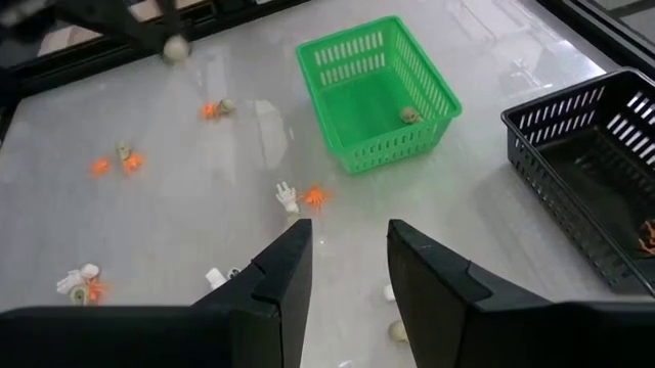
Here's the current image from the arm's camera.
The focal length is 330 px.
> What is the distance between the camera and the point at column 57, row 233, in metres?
0.350 m
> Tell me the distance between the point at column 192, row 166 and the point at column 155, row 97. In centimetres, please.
15.3 cm
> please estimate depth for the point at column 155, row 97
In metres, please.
0.447 m
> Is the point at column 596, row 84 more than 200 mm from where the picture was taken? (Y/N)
Y
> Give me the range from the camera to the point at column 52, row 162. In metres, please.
0.414 m
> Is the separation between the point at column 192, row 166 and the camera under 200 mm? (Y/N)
N
